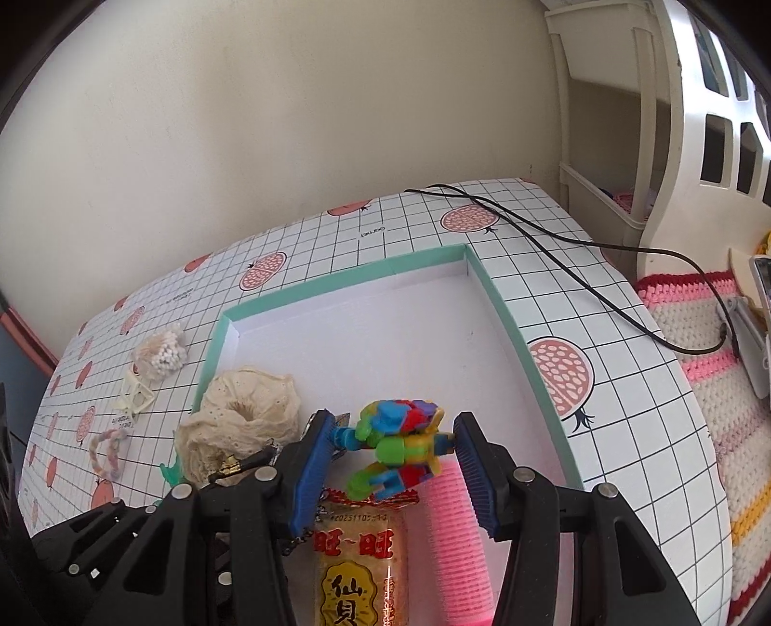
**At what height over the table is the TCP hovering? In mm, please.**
46 millimetres.

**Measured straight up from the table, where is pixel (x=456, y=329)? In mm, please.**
0 millimetres.

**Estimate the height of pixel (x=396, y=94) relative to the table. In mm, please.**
144 millimetres.

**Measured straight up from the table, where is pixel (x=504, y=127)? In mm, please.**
70 millimetres.

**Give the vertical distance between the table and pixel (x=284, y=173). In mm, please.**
68 millimetres.

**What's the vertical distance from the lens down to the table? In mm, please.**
166 millimetres.

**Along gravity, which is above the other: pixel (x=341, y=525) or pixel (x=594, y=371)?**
Pixel (x=341, y=525).

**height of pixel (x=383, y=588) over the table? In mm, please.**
28 millimetres.

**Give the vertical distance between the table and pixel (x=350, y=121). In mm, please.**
117 millimetres.

